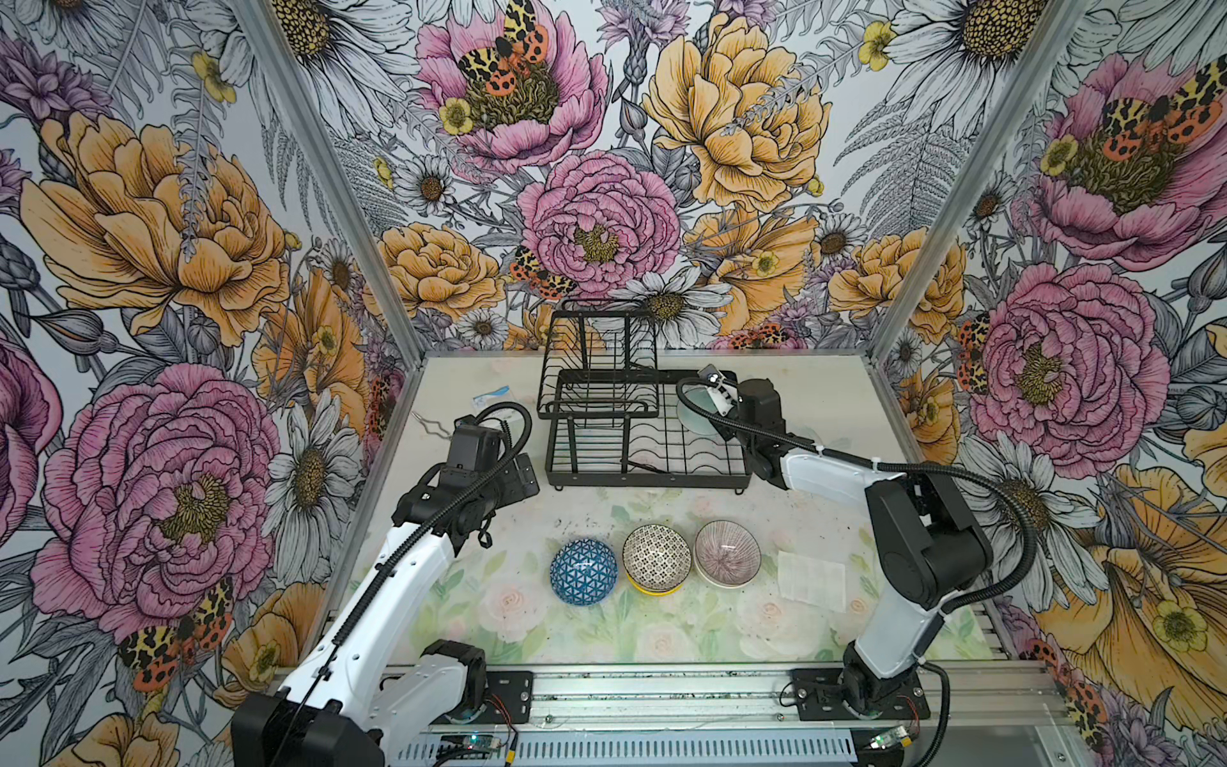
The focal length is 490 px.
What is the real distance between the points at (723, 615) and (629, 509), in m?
0.257
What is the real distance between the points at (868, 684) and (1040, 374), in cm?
56.8
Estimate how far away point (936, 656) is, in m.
0.795
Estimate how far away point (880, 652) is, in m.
0.629
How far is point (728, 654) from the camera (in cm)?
80.0
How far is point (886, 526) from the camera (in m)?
0.516
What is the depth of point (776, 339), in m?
1.257
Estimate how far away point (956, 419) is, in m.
0.994
